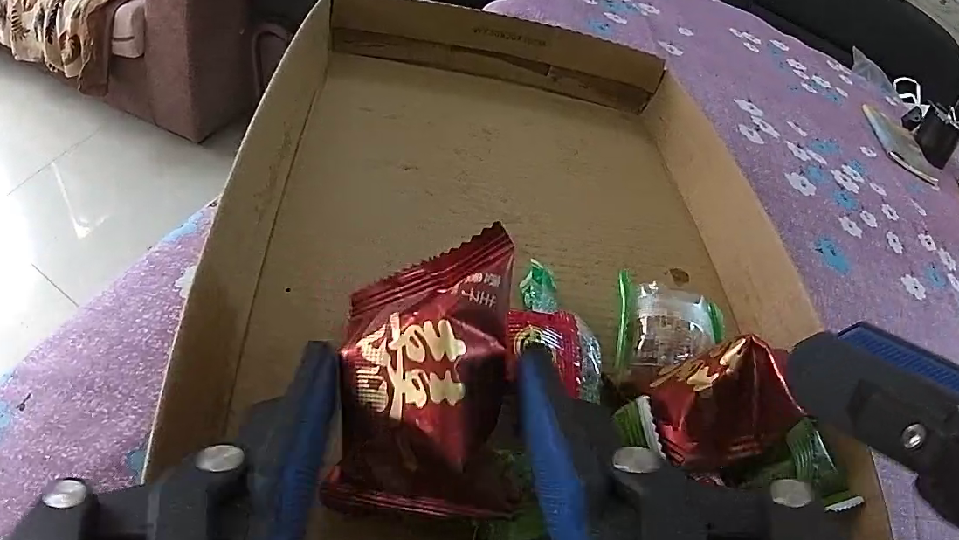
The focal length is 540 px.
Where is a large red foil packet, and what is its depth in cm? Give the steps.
Location: (425, 332)
Edges: (342, 374), (505, 370)
Apparent span = sqrt((505 - 342)^2 + (374 - 370)^2) = 163 px
Physical span: about 3.4 cm
Depth = focal length * physical span / apparent span = 540 * 3.4 / 163 = 11.3 cm
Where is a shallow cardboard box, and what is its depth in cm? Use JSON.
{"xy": [406, 123], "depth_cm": 25.0}
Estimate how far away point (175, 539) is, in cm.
5.7
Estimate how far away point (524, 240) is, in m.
0.210
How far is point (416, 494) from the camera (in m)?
0.104
